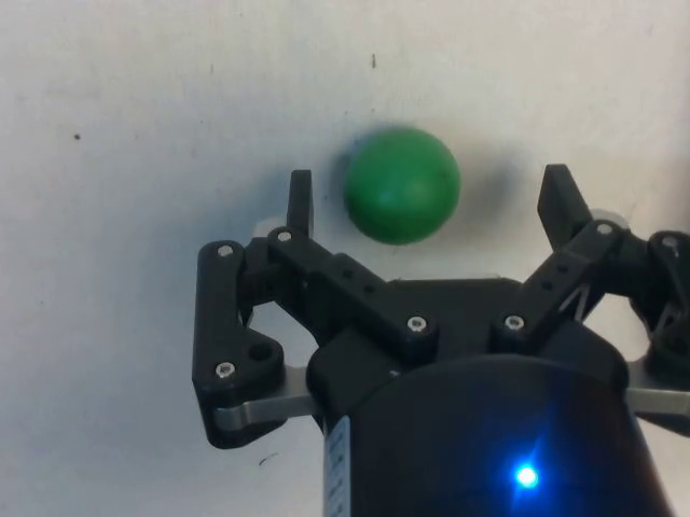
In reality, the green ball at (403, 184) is 41 mm wide.
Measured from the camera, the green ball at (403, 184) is 220 mm away.
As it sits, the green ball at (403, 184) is 40 mm tall.
